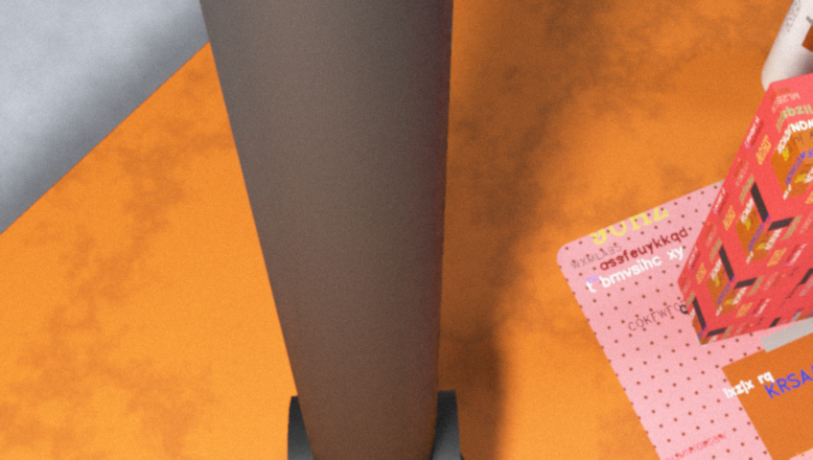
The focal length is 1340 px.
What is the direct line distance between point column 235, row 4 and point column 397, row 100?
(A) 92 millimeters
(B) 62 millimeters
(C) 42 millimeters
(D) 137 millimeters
B
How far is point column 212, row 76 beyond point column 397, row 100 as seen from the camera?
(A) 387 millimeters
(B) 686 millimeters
B
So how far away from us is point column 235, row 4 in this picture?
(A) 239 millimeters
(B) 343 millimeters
B
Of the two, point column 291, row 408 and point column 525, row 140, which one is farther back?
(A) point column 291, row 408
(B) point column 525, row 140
B
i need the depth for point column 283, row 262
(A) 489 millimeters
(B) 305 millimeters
A
